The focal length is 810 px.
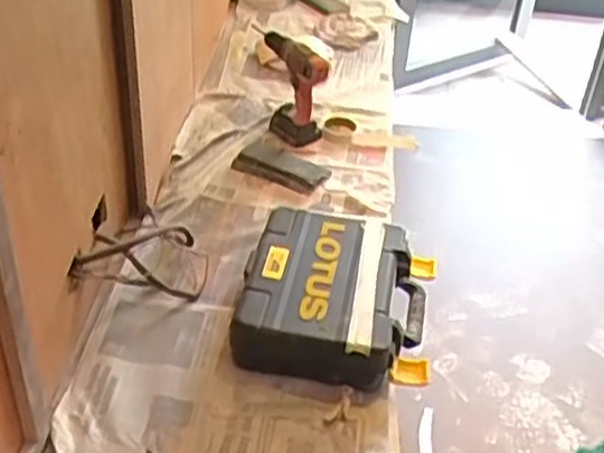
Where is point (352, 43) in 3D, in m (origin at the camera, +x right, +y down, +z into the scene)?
(0.132, -0.478, 2.116)

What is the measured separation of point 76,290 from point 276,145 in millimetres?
622

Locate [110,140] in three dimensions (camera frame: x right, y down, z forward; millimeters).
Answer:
(-326, -146, 1379)

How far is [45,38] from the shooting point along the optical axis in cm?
103.8

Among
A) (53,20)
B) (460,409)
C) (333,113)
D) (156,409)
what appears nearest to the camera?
(53,20)

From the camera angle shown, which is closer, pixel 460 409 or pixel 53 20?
pixel 53 20

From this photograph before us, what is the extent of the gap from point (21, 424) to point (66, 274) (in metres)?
0.24

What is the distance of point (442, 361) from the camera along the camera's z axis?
2.27m

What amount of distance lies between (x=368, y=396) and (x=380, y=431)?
5.4 cm

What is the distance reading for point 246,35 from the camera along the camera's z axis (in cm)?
206.7

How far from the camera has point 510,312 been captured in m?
2.41

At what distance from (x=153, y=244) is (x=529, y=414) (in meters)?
1.23

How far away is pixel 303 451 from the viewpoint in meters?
1.18

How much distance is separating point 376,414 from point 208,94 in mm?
954

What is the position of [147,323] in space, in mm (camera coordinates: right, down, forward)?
(-256, 161, 1346)

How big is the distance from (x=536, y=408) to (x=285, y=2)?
131.1 cm

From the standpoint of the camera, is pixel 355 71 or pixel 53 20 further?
pixel 355 71

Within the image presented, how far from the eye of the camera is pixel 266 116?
1828 mm

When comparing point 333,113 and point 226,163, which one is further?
point 333,113

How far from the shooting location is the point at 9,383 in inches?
41.06

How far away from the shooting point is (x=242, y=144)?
5.764 ft

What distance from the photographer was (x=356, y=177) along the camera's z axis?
5.627 feet

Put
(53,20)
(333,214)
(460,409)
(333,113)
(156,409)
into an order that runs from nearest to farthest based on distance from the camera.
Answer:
(53,20)
(156,409)
(333,214)
(333,113)
(460,409)
